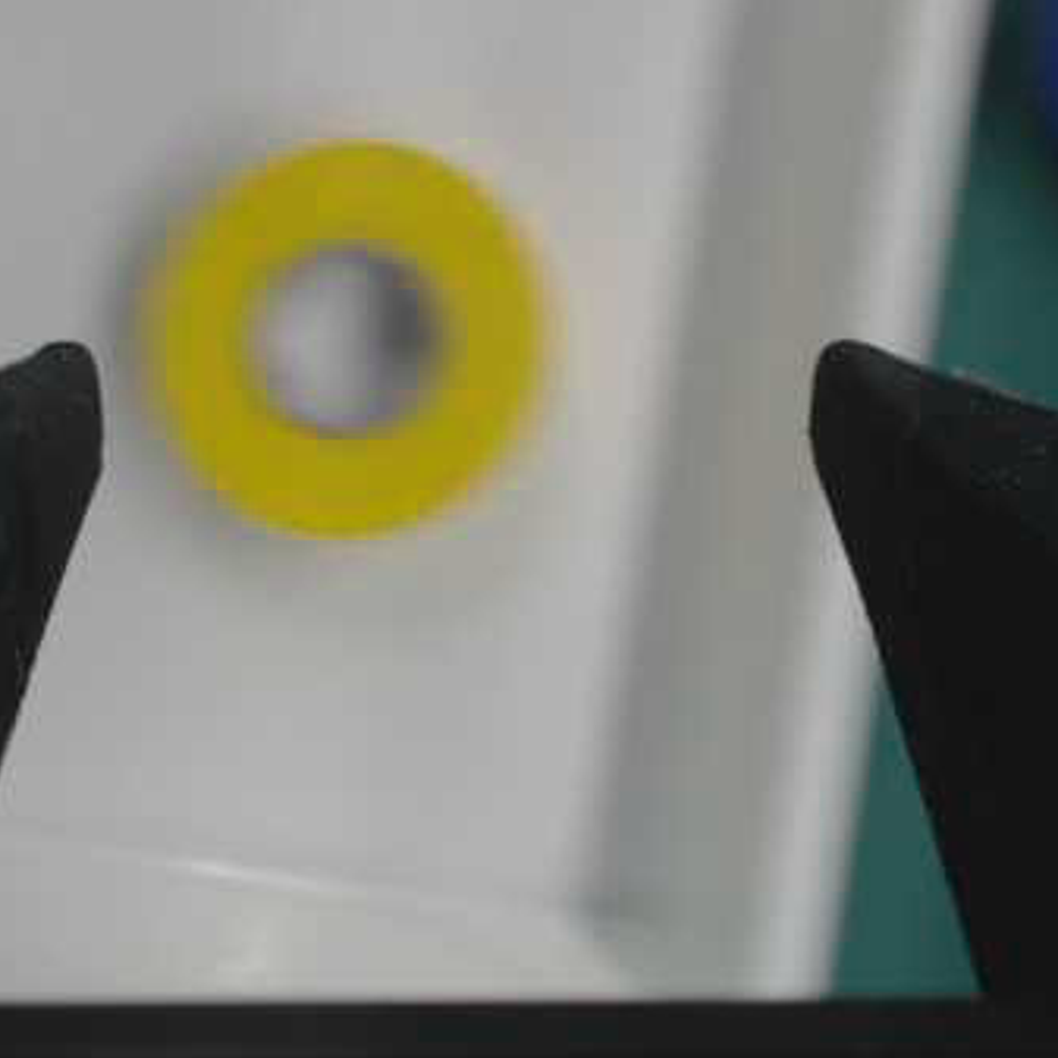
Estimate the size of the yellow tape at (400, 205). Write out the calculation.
Actual size ≈ 7.3 cm
Opposite edges: (170, 427), (521, 251)
Size in pixels = sqrt((521 - 170)^2 + (427 - 251)^2) = 393 px
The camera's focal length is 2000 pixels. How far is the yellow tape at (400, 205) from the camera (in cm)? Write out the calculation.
Depth = focal length * actual size / size in pixels = 2000 * 7.3 / 393 = 37.2 cm
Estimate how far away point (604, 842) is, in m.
0.384
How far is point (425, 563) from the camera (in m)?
0.387
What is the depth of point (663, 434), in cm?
38.4
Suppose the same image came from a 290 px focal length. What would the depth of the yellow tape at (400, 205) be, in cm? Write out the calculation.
Depth = focal length * actual size / size in pixels = 290 * 7.3 / 393 = 5.4 cm
